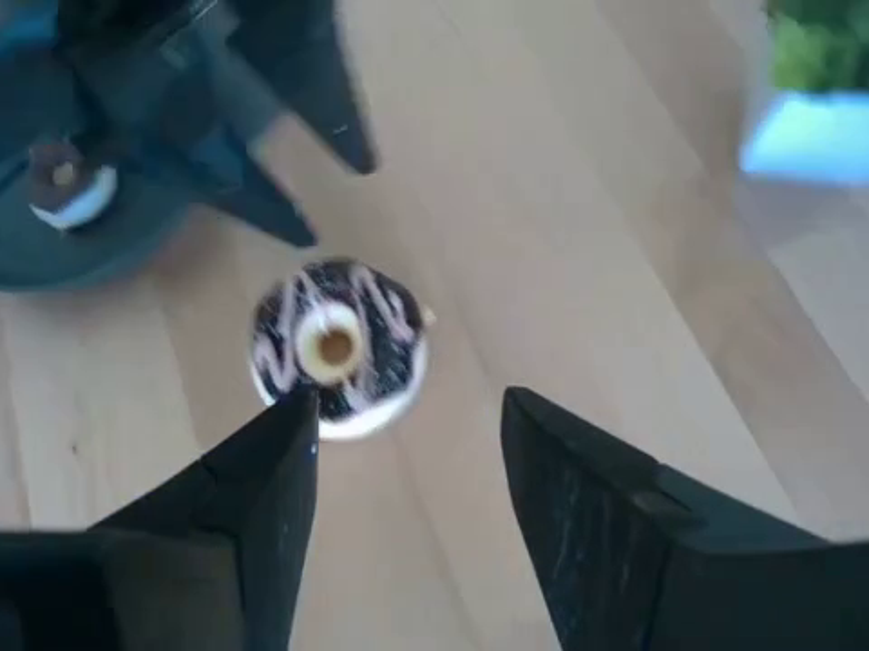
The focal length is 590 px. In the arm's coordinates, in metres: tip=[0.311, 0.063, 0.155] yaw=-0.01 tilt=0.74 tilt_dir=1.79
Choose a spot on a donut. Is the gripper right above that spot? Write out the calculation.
Donut: at (335, 349)
Where the gripper would land: (463, 493)
Offset right in the image ≈ -0.052 m
Offset up in the image ≈ 0.061 m
Image right, in the arm's axes = (cos(yaw), sin(yaw)) = (cos(-0.01), sin(-0.01)) = (1.000, -0.010)
Image up, in the arm's axes = (-sin(yaw), cos(yaw)) = (0.010, 1.000)
Move = offset right · image right + offset up · image up = -0.052 · (1.000, -0.010) + 0.061 · (0.010, 1.000) = (-0.051, 0.062) m
New position = tip + move = (0.311, 0.063) + (-0.051, 0.062) = (0.260, 0.125) m
Length of the move = √((-0.051)² + 0.062²) = 0.080 m
Lined up (within 0.02 m)? 0.080 ≥ 0.02, so no
